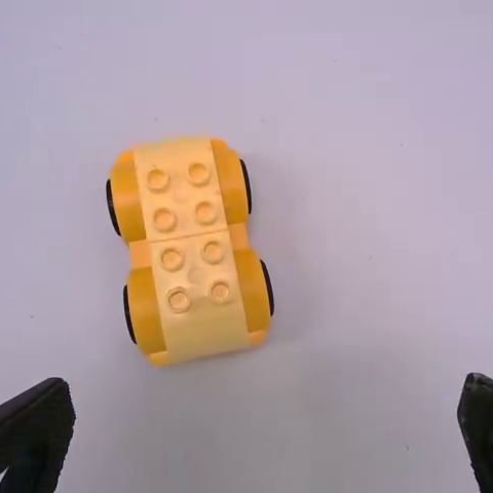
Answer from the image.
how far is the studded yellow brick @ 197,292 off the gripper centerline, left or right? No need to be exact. Left by 1 inch
